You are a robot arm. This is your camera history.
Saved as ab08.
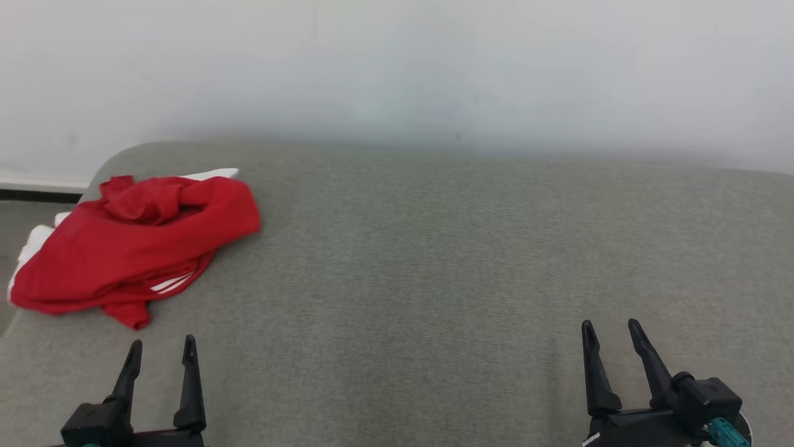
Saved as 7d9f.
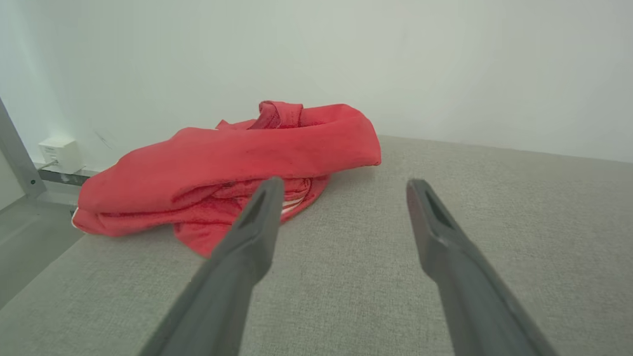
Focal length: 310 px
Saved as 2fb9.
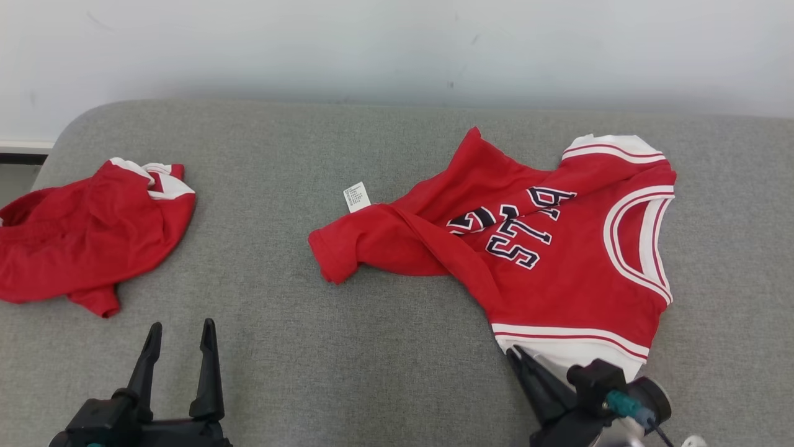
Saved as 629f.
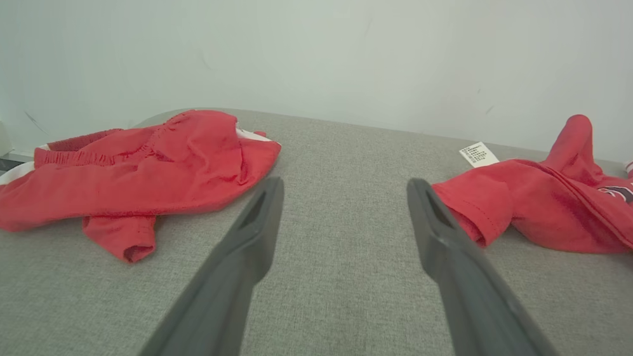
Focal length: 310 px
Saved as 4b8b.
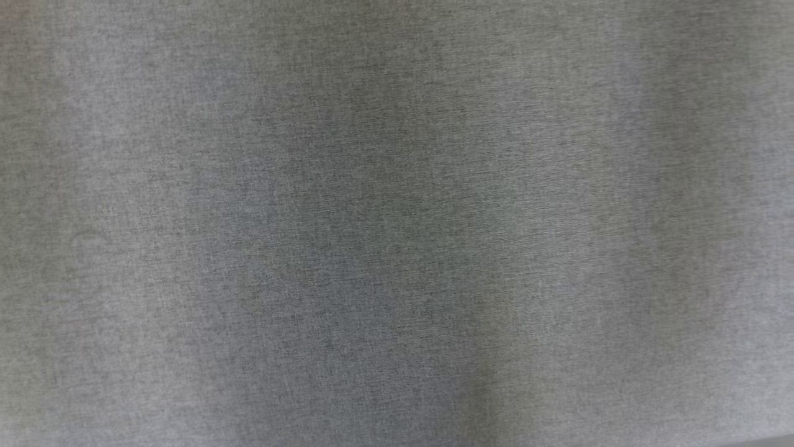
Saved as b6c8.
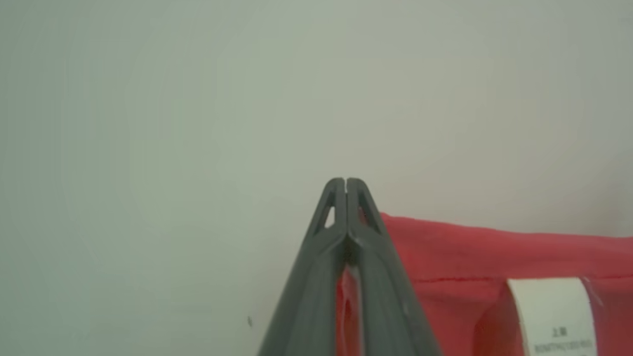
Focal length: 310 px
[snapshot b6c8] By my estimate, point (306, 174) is 23.1 cm from the camera.
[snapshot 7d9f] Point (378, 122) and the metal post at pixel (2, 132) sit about 88.9 cm from each other.
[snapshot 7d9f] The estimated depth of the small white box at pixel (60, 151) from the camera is 85.2 cm.
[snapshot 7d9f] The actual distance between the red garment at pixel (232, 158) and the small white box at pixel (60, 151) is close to 85.5 cm.
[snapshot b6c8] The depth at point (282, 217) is 23.0 cm.
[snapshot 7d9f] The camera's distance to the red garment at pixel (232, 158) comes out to 27.1 cm.
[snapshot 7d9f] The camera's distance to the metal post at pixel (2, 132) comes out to 73.8 cm.
